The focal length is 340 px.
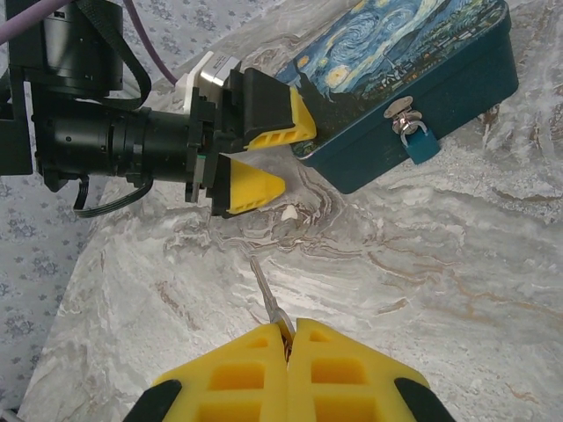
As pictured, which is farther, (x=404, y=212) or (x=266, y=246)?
(x=266, y=246)

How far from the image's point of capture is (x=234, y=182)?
1.121 feet

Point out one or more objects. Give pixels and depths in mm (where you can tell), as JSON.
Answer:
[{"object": "thin metal key", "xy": [266, 294]}, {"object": "small padlock", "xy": [412, 142], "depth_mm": 273}]

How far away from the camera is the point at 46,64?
0.731 feet

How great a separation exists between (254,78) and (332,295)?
0.19 m

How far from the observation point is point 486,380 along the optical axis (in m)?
0.21

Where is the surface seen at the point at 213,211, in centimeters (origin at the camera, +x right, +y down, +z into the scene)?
(-6.7, 0.0, 33.2)

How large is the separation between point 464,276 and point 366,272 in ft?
0.24

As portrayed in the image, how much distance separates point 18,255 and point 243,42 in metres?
0.58

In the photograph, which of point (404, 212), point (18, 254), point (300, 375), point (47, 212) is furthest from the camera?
point (47, 212)

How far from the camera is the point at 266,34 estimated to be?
0.56 m

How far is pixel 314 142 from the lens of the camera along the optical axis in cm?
27.3

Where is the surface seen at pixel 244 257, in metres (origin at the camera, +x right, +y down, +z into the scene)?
(-0.043, 0.051, 0.382)

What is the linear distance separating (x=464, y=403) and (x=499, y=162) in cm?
16.8

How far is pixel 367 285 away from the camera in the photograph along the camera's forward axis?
279mm

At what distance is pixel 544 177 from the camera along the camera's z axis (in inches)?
9.08

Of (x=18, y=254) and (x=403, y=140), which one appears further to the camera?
(x=18, y=254)

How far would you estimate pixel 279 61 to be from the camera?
19.77 inches
